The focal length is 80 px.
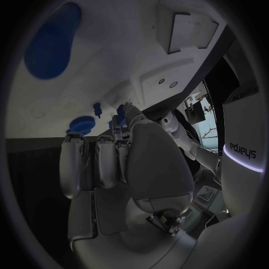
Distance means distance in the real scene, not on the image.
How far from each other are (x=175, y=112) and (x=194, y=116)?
45.4cm

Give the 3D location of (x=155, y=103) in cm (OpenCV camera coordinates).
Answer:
(7.9, -8.5, 24.5)

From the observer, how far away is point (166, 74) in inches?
4.42

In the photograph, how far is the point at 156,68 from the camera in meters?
0.102

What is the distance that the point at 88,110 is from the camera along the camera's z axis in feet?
0.422

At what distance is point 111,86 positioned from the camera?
104 mm

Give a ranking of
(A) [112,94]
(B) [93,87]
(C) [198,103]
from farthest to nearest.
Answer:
(C) [198,103] > (A) [112,94] > (B) [93,87]

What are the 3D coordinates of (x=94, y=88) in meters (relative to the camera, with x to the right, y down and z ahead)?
(-0.055, -0.052, 0.092)

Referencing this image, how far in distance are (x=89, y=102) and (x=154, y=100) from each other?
0.575ft

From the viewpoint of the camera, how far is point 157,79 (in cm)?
11.9

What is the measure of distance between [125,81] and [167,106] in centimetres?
32.6

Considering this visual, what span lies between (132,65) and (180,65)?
0.092 m

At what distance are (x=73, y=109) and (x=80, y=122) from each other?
32mm

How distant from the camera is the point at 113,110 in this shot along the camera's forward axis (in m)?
0.176

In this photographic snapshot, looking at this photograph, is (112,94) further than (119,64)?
Yes

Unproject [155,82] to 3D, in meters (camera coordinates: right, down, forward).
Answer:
(0.042, -0.077, 0.124)

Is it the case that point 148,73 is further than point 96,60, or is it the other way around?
point 148,73

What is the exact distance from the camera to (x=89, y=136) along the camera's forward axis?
317 mm

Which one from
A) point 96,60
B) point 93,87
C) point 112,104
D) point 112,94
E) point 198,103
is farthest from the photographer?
point 198,103

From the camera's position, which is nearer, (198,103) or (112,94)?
(112,94)

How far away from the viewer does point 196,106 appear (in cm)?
108.5

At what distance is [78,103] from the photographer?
0.099 meters

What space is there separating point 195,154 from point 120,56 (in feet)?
1.898
